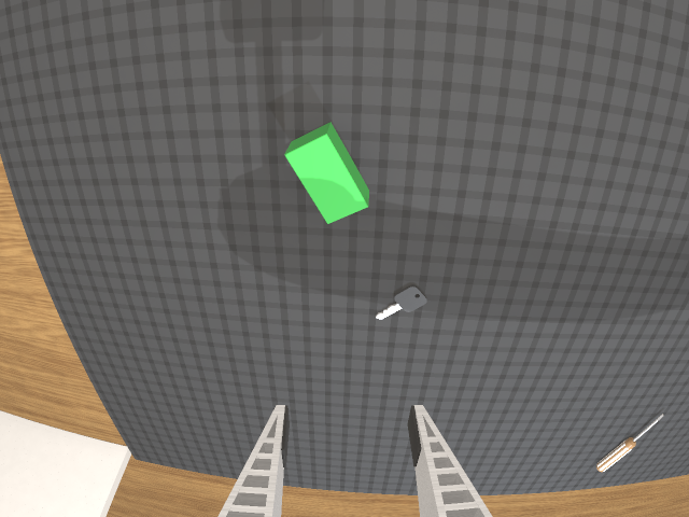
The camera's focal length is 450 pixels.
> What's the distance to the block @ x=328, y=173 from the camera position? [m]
0.277m
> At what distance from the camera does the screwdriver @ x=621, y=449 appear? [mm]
462mm
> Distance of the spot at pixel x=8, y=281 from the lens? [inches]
49.3in
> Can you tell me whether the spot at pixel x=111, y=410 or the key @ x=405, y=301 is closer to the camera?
the key @ x=405, y=301
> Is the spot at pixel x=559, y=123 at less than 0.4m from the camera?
yes
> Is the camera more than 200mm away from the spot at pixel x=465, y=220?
yes
